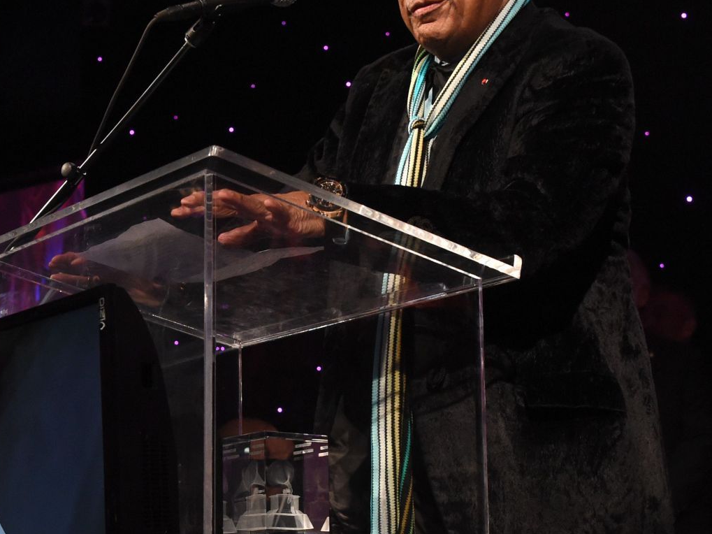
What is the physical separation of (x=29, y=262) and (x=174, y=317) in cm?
28

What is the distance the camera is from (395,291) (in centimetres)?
124

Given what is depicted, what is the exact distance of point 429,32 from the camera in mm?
1654

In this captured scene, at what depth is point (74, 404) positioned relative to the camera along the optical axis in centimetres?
96

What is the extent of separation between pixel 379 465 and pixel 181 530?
34 centimetres

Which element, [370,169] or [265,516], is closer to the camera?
[265,516]

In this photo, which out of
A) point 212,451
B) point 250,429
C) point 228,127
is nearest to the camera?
point 212,451

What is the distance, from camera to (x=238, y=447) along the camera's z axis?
1.13 m

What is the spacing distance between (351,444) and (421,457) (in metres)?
0.08

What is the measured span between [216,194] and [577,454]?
59 centimetres

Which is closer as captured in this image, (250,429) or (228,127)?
(250,429)

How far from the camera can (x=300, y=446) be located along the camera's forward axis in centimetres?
117

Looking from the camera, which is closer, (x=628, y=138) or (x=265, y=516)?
(x=265, y=516)

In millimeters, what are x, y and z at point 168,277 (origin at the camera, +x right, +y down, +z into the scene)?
(-192, 10, 1126)

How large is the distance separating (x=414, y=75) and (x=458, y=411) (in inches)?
24.2

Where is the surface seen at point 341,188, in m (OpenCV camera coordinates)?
(-0.02, -0.08, 1.15)

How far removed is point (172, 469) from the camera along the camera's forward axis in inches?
36.1

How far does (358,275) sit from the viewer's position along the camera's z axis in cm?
121

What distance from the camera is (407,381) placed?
4.14 feet

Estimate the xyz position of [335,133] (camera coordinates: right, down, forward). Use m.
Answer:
(-0.03, -0.22, 1.83)

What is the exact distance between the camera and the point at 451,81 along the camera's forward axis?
1.55 metres

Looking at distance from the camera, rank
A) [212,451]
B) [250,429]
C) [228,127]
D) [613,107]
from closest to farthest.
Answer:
[212,451] → [250,429] → [613,107] → [228,127]

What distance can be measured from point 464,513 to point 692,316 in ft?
9.01
